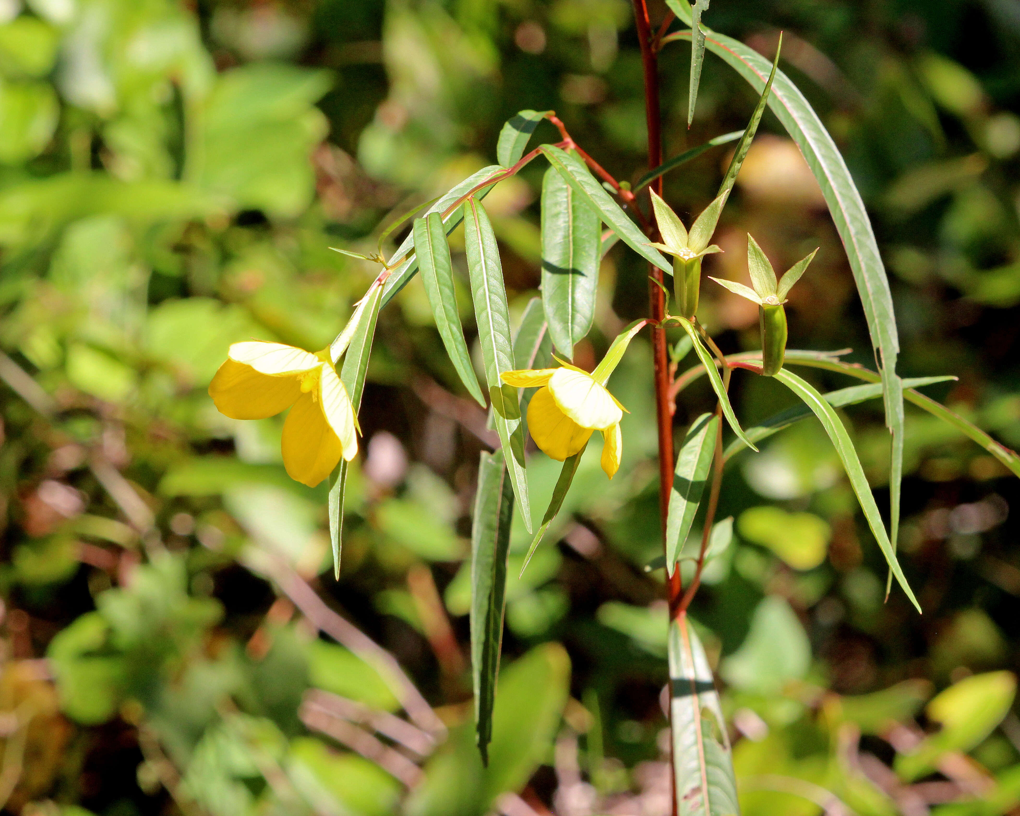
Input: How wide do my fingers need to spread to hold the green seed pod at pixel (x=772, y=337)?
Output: 0.4 cm
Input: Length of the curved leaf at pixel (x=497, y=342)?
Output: 5.5 cm
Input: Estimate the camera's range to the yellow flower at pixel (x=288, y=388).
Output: 18.7 cm
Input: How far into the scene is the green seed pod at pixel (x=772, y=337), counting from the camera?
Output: 17.4 cm
